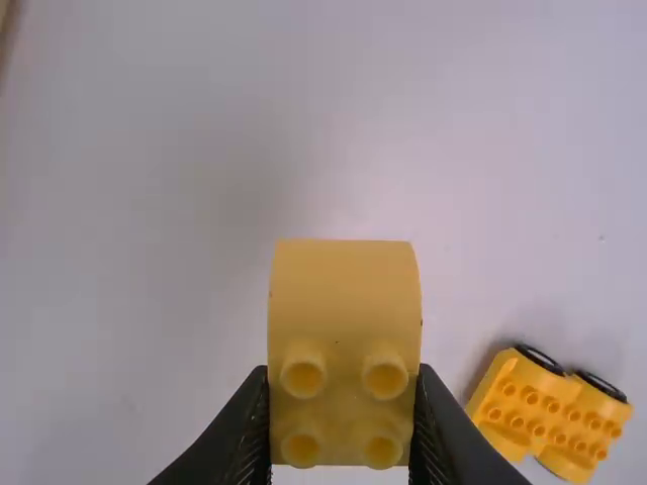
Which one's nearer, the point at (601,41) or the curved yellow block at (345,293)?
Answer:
the curved yellow block at (345,293)
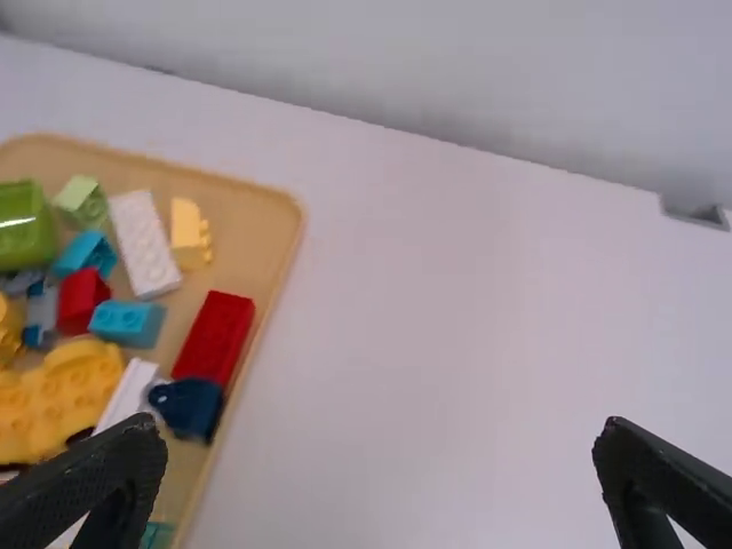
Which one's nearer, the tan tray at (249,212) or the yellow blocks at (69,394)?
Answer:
the yellow blocks
